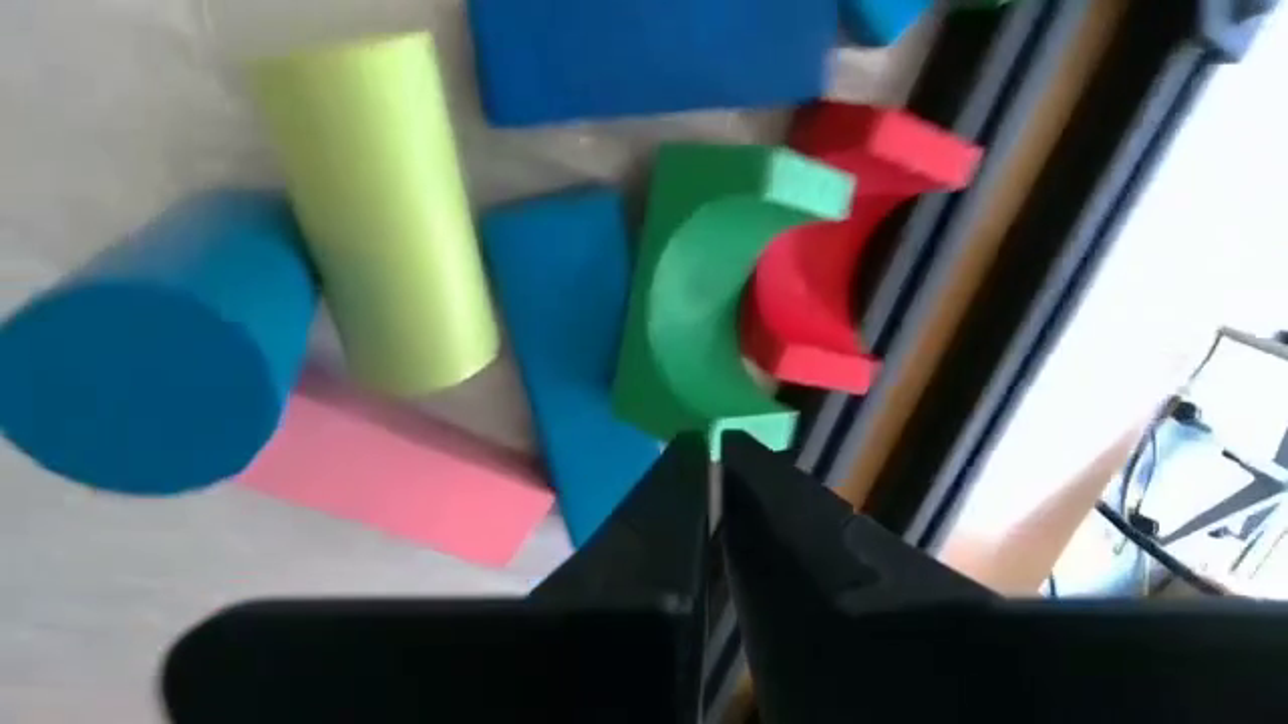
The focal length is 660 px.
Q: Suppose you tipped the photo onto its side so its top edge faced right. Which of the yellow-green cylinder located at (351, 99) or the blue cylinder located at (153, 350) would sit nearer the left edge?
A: the blue cylinder
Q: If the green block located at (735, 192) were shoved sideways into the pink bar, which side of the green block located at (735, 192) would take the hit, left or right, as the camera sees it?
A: left
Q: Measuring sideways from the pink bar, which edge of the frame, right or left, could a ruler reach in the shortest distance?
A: left
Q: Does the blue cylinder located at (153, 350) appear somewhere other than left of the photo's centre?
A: no
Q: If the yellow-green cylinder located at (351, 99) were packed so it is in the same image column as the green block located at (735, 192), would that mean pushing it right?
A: yes
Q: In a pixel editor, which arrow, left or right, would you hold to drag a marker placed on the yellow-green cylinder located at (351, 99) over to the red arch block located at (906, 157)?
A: right
